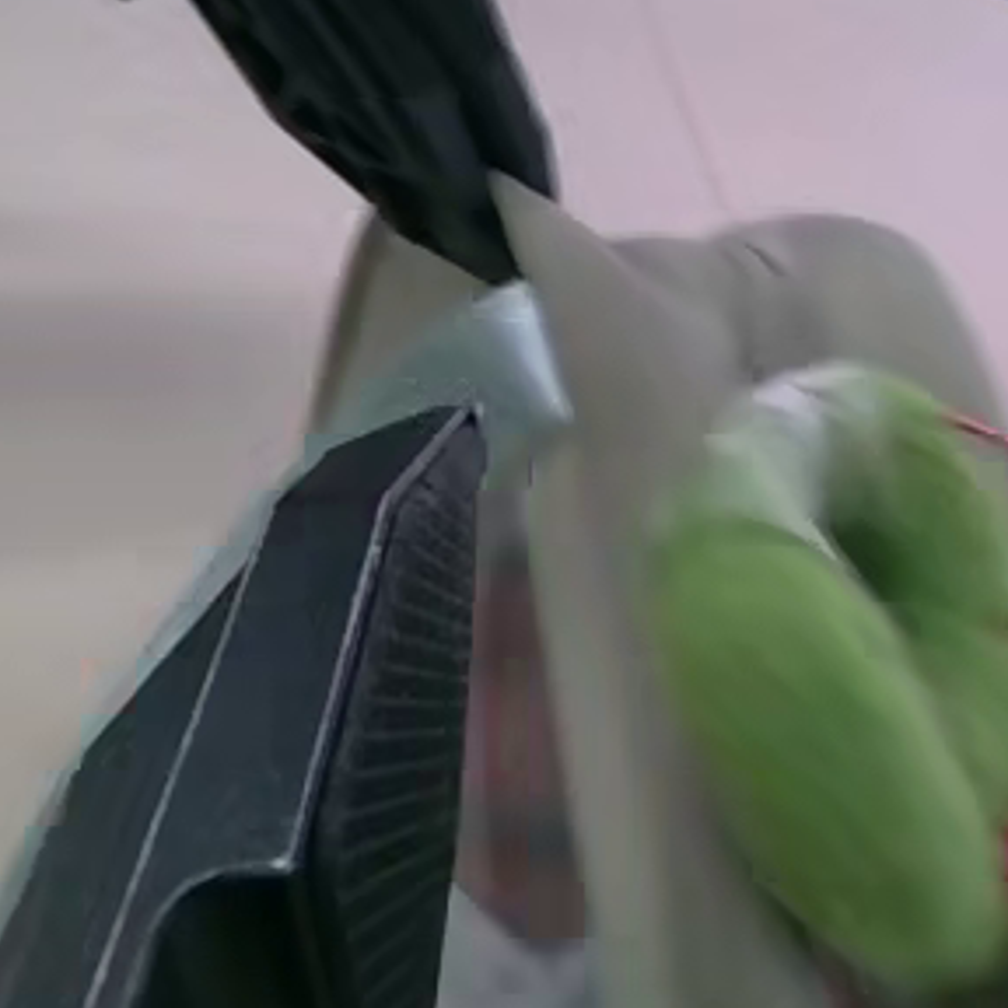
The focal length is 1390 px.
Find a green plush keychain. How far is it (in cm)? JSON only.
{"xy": [845, 719], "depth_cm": 14.0}
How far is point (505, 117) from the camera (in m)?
0.21
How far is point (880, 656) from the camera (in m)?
0.14
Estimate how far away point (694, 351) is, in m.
0.20
